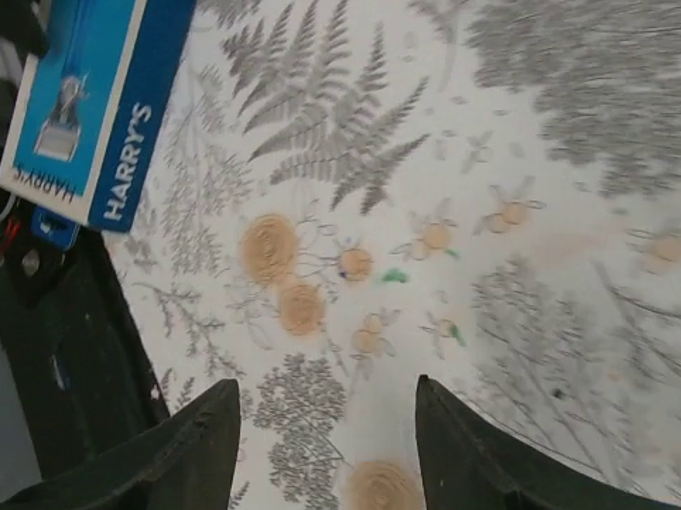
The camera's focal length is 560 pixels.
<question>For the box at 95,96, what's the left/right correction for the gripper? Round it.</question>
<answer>Left by 15 centimeters</answer>
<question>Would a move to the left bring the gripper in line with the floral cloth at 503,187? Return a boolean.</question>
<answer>False</answer>
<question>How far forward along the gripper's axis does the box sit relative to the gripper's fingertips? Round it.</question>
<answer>25 centimeters</answer>
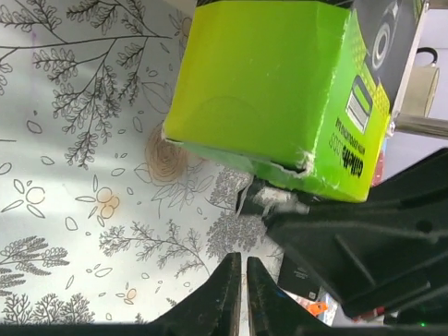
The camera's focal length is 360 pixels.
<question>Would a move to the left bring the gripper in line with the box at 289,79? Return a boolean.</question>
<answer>False</answer>
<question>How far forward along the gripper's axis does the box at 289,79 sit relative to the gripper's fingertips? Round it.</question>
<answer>1 centimeter</answer>
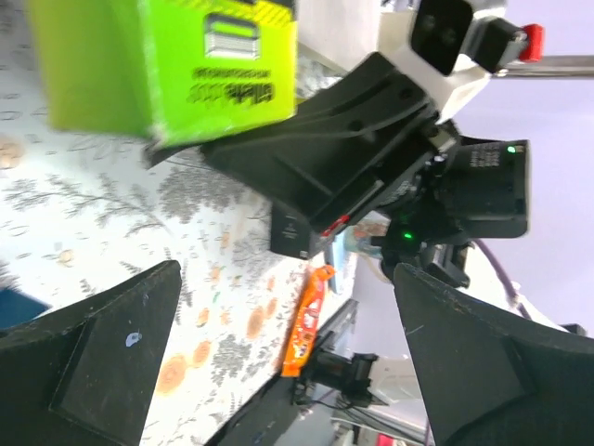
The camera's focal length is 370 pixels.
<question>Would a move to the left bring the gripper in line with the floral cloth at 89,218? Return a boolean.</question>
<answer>True</answer>
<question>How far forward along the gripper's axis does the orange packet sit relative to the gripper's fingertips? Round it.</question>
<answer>15 centimeters</answer>
